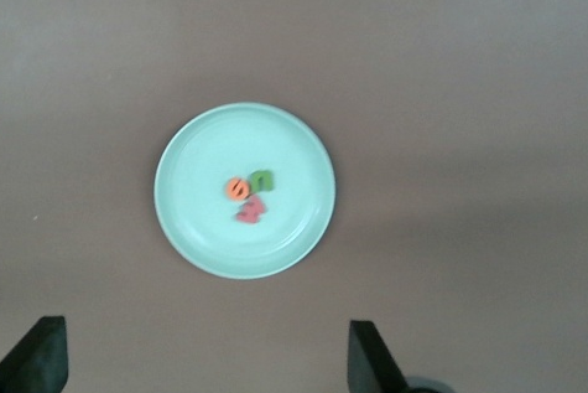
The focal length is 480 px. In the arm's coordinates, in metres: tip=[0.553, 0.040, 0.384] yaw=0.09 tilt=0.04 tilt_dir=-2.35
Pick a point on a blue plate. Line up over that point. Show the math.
Blue plate: at (244, 138)
Going straight down, the gripper lands at: (240, 160)
Offset right in the picture ≈ 0.004 m
Offset up in the picture ≈ 0.026 m
Picture right, in the arm's axes = (cos(yaw), sin(yaw)) = (cos(0.09), sin(0.09)) = (0.996, 0.090)
Picture up, in the arm's axes = (-sin(yaw), cos(yaw)) = (-0.090, 0.996)
Move = offset right · picture right + offset up · picture up = 0.004 · (0.996, 0.090) + 0.026 · (-0.090, 0.996) = (0.002, 0.026) m
Goal = tip + move = (0.553, 0.040) + (0.002, 0.026) = (0.555, 0.066) m
Length of the move = √(0.002² + 0.026²) = 0.026 m
Already lined up (within 0.02 m)? 0.026 ≥ 0.02, so no
